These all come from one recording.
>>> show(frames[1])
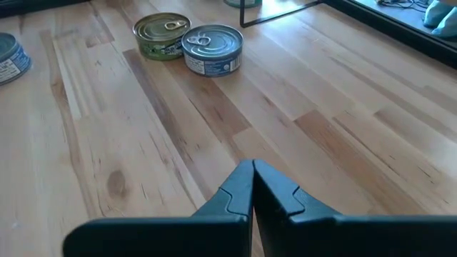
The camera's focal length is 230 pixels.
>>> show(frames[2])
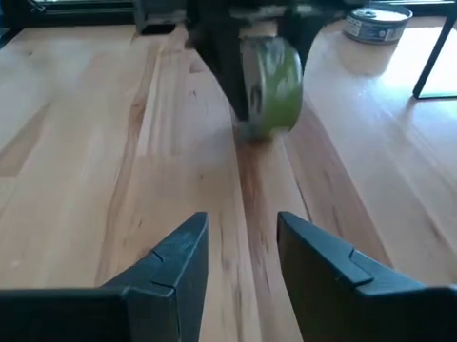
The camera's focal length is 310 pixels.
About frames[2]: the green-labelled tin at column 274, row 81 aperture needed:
4cm
